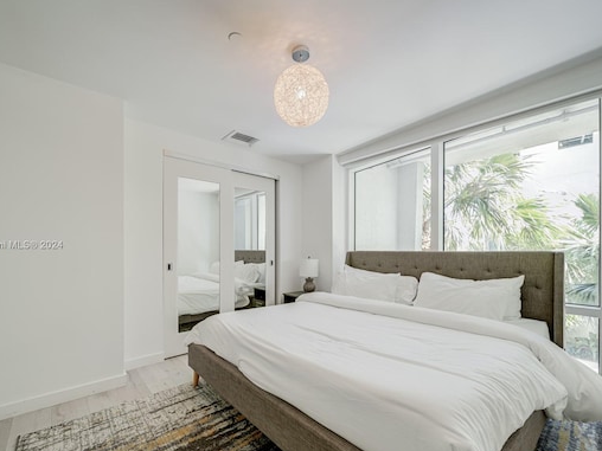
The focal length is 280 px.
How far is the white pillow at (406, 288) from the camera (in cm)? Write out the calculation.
Opposite edges: (409, 275), (404, 304)
True size ≈ 29.1 cm
Size in pixels = √((409 − 404)² + (304 − 275)²) = 29 px
Depth = focal length × true size / size in pixels = 280 × 29.1 / 29 = 281.0 cm
